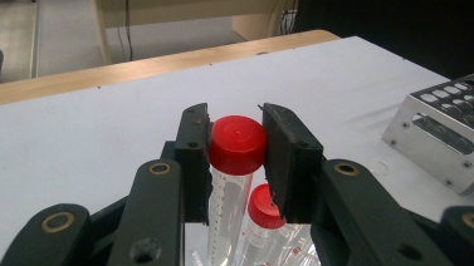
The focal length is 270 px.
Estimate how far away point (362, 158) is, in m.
0.341
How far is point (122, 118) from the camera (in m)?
0.378
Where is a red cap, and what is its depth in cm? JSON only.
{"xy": [263, 212], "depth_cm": 12.0}
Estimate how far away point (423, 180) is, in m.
0.318
